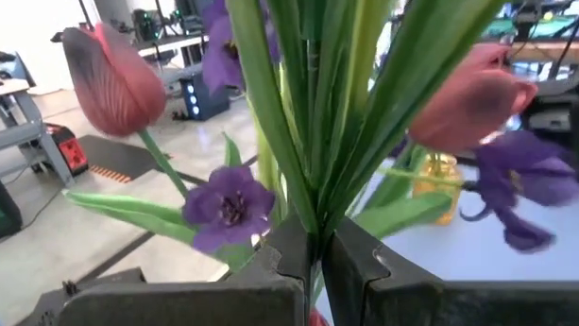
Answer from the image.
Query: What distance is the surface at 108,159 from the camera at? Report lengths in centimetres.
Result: The camera is 288.0 cm from the surface at 108,159.
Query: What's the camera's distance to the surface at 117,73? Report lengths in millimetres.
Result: Looks like 125 mm.
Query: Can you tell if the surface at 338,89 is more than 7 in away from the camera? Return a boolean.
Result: false
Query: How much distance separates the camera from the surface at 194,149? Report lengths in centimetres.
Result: Looks like 286.4 cm.
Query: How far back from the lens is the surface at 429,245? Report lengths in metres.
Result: Its depth is about 0.440 m.
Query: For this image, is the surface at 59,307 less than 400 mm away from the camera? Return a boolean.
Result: false
